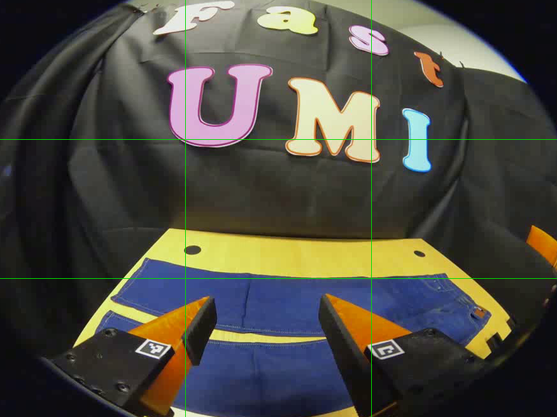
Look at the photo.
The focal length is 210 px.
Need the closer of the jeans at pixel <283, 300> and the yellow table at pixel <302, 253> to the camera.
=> jeans
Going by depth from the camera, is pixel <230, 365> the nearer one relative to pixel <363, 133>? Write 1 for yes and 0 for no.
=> 1
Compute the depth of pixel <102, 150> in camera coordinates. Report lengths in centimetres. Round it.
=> 55
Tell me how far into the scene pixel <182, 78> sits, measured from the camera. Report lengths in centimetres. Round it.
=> 49
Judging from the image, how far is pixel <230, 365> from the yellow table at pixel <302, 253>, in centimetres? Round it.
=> 45
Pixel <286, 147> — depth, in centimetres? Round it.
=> 61
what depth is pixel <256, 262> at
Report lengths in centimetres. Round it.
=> 56
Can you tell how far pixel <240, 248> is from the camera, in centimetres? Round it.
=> 63
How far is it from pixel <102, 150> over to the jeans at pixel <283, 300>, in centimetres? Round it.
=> 87
